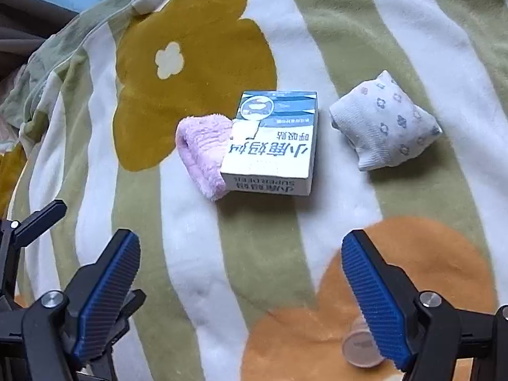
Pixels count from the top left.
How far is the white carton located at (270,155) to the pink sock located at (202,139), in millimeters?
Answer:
about 68mm
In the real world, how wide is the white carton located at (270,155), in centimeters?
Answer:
about 6.5cm
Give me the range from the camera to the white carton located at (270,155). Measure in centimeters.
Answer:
about 22.8cm
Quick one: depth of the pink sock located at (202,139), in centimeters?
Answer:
about 26.8cm
